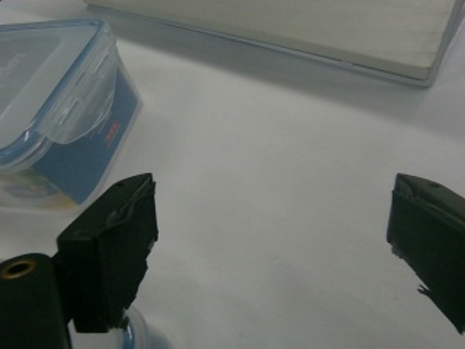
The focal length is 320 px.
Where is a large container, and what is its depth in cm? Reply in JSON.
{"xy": [38, 103], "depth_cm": 16.6}
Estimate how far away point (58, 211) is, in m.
0.21
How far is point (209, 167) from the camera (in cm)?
21.0
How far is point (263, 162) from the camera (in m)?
0.20
